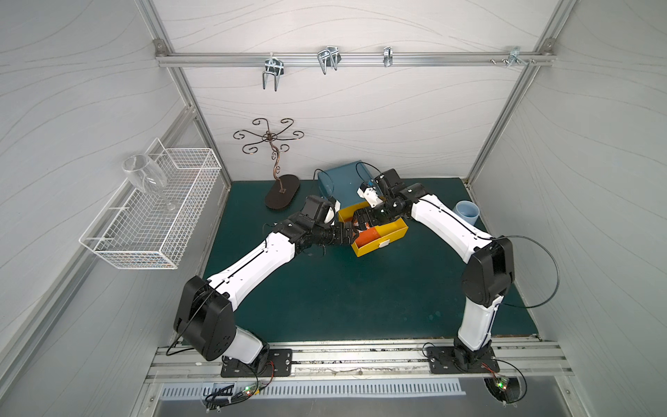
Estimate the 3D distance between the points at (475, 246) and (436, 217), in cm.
10.4
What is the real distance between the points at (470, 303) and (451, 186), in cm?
79.2
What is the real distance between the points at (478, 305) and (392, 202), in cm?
29.4
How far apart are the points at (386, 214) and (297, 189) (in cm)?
55.8
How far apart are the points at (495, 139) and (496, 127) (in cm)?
5.5
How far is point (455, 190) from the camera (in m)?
1.21
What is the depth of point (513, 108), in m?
0.96
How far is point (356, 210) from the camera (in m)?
0.78
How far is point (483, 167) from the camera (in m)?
1.18
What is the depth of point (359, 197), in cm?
83.7
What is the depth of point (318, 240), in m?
0.68
